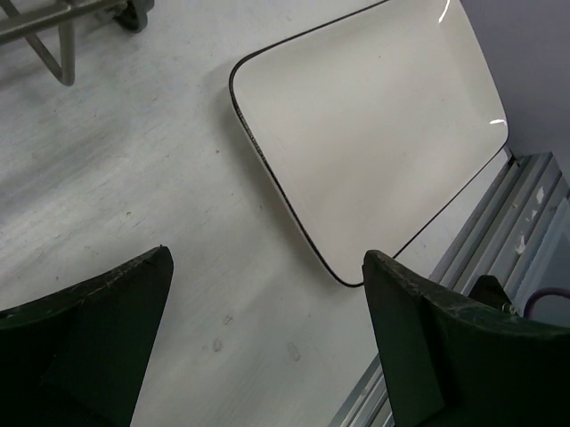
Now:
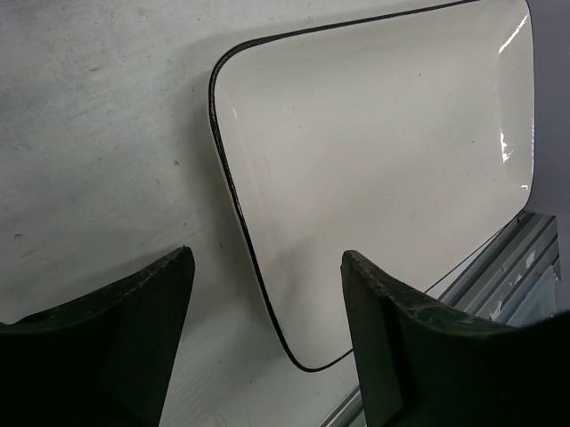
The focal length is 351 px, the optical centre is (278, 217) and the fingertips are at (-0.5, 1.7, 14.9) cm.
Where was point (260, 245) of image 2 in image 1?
[291, 199]
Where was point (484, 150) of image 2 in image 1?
[455, 105]
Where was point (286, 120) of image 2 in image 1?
[287, 108]
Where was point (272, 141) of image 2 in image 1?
[281, 124]
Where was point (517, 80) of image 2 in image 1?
[463, 42]
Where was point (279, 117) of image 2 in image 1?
[281, 106]
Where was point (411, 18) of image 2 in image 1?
[358, 16]
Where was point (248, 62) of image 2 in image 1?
[251, 69]
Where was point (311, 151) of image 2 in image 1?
[311, 127]
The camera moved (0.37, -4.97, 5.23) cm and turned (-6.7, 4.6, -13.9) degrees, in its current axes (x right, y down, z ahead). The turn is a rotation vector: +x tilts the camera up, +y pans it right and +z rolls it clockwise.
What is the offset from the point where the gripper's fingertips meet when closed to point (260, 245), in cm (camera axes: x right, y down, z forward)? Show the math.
In image 1: (291, 199)
Lens distortion: small
With the camera's turn undone = (291, 199) rotated by (6.7, -4.6, 13.9) degrees = (272, 158)
Disparity in y = 158 − 245 = -87 px
Pixels from centre = 158 − 217 = -59 px
Depth = (focal length × move down − pixels from centre × move ahead) ÷ disparity = (351 × (-4.97) − (-59) × 5.23) ÷ (-87) = (-1744.47 − (-308.57)) ÷ (-87) = -1435.9 ÷ (-87) = 16.5 cm
Right of the camera = (x − centre x) × depth ÷ focal length = (260 − 278) × 16.5 ÷ 351 = -0.8 cm
Down from the camera = (y − centre y) × depth ÷ focal length = (245 − 217) × 16.5 ÷ 351 = 1.3 cm
From the fingertips = (right, down, depth) − fingertips = (-0.8, 1.3, 16.5) − (-0.5, 1.7, 14.9) = (-0.3, -0.4, 1.6) cm
Would the fingertips close on that exact spot? maybe
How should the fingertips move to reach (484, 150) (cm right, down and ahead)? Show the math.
In image 1: (455, 105)
Lens distortion: small
With the camera's turn undone = (455, 105) rotated by (6.7, -4.6, 13.9) degrees = (453, 107)
Disparity in y = 107 − 150 = -43 px
Pixels from centre = 107 − 217 = -110 px
Depth = (focal length × move down − pixels from centre × move ahead) ÷ disparity = (351 × (-4.97) − (-110) × 5.23) ÷ (-43) = (-1744.47 − (-575.3)) ÷ (-43) = -1169.17 ÷ (-43) = 27.2 cm
Right of the camera ≈ 16.2 cm
Down from the camera ≈ -5.2 cm
From the fingertips = (right, down, depth) − fingertips = (16.2, -5.2, 27.2) − (-0.5, 1.7, 14.9) = (16.7, -6.9, 12.3) cm
Would the fingertips close on that exact spot? no
